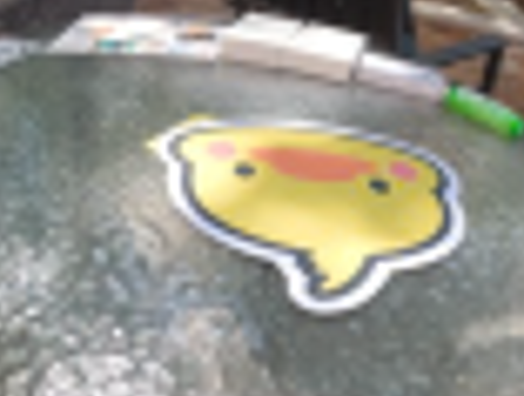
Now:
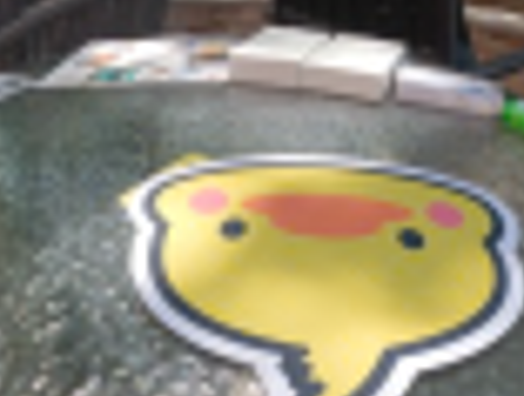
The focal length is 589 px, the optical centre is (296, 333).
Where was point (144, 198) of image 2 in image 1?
[168, 144]
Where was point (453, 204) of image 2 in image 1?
[410, 164]
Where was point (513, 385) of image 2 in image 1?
[457, 286]
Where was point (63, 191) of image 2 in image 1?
[87, 137]
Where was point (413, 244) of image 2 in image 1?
[381, 190]
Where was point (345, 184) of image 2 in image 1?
[327, 145]
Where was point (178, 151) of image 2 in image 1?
[184, 111]
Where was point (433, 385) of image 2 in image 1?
[402, 280]
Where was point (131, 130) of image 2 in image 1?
[139, 93]
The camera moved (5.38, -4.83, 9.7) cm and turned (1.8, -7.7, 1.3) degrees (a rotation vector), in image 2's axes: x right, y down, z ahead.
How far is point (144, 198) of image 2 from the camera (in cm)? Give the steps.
In image 1: (168, 144)
Lens distortion: too large to triangulate
Depth ≈ 36.8 cm
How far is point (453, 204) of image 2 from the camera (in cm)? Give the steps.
In image 1: (410, 164)
Lens distortion: too large to triangulate
Depth ≈ 37.5 cm
